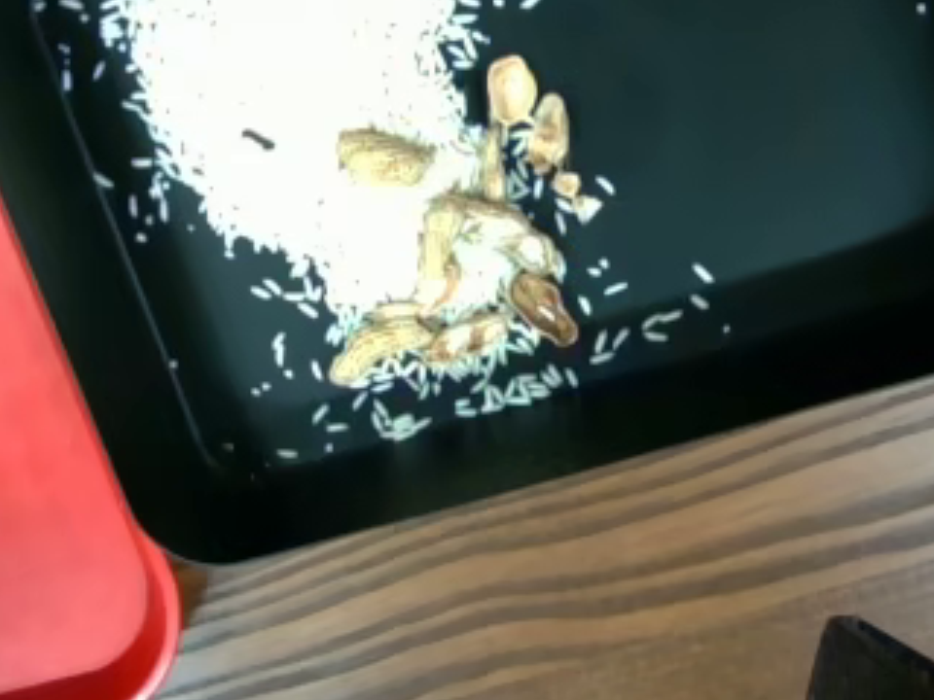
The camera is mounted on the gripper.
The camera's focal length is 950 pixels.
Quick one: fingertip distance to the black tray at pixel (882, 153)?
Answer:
0.226 meters in a straight line.
